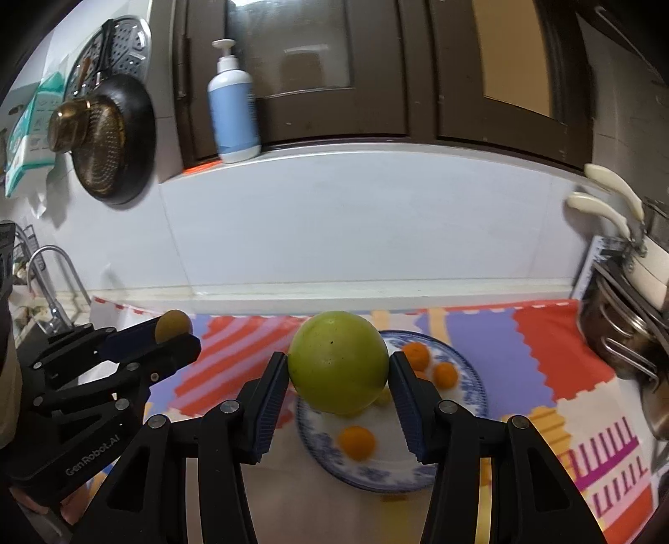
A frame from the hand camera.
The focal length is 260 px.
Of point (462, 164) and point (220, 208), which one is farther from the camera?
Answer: point (220, 208)
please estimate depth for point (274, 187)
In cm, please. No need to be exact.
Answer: 30 cm
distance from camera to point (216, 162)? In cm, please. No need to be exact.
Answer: 31 cm
